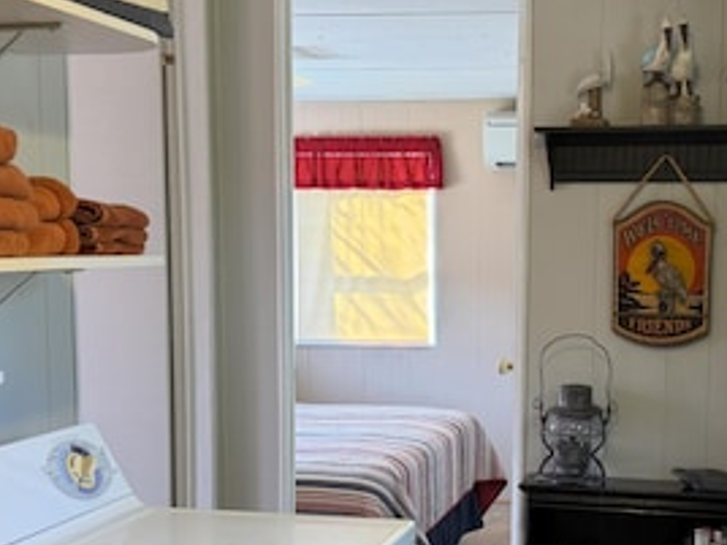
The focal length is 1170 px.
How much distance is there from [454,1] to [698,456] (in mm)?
1786

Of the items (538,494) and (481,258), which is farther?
(481,258)

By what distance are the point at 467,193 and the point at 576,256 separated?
363 centimetres

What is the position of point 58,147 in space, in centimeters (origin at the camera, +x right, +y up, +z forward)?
(-58, 24, 238)

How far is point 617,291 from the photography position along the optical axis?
2.92m

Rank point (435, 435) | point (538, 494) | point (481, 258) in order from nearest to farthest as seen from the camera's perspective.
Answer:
point (538, 494) → point (435, 435) → point (481, 258)

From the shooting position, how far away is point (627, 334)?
2915 millimetres

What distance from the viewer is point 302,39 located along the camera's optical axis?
4.78m

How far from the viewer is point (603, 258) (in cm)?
294

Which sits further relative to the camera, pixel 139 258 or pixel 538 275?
pixel 538 275

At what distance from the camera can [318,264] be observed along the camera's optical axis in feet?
22.3

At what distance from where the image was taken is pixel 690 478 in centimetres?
277

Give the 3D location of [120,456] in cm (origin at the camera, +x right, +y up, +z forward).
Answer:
(-56, -43, 279)

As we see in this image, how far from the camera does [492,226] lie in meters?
6.50

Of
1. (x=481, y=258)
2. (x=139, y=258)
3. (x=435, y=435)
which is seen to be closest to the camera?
(x=139, y=258)

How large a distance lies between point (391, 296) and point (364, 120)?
1.00m

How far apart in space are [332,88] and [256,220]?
320cm

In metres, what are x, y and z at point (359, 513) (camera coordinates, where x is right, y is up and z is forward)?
(-0.01, -0.89, 4.26)

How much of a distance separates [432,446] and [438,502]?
25 centimetres

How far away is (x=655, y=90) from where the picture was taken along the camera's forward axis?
2.83m

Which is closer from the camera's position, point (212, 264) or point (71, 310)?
point (71, 310)

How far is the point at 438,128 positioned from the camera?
663cm

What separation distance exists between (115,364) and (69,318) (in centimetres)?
42
